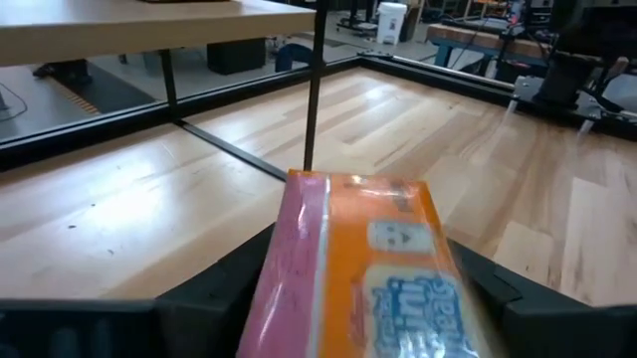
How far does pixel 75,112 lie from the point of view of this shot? 2.264 m
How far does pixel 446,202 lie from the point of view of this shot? 0.300 m
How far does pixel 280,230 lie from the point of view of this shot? 0.073 m
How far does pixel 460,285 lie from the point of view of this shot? 0.062 m
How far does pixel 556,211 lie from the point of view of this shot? 0.306 m
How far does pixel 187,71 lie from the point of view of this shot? 3.417 m
